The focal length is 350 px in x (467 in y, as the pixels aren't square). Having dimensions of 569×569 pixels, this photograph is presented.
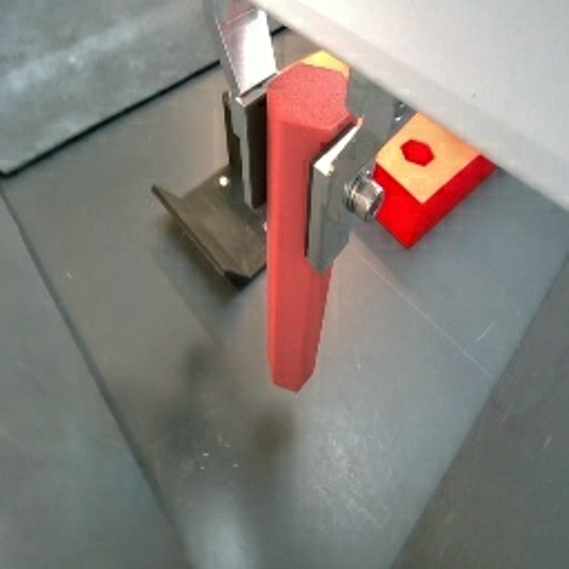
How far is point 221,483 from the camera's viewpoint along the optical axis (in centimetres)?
25.6

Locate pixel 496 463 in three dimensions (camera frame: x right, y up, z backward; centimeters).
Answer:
(14.8, -9.1, -23.3)

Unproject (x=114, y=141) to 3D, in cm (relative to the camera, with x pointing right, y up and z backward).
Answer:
(-21.4, 14.1, -45.1)

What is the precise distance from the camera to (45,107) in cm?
43.3

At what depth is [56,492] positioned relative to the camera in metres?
0.205

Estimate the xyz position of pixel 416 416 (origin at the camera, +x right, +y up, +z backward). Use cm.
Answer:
(11.2, -8.1, -28.0)

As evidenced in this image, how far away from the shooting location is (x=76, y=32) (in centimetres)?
45.2

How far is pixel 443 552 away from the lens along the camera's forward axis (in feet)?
0.694

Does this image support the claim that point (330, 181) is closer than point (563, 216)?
Yes

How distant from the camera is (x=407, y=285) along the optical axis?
1.122 feet

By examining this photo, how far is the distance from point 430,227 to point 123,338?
32.3 cm

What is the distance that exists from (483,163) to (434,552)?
12.36 inches

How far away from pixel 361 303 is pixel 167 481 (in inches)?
7.97

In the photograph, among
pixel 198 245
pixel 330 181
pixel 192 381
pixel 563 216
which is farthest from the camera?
pixel 563 216

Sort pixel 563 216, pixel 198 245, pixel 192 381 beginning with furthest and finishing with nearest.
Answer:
pixel 563 216 > pixel 198 245 > pixel 192 381

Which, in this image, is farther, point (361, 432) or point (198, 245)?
point (198, 245)

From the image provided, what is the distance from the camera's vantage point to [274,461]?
26.3 cm

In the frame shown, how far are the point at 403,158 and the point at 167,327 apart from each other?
0.265 meters

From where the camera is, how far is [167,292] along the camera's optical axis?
1.107ft

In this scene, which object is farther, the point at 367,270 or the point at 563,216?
the point at 563,216

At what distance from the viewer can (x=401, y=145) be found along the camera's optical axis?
36.7 centimetres

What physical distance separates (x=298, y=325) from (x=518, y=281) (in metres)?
0.281

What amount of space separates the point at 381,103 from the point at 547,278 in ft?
1.165
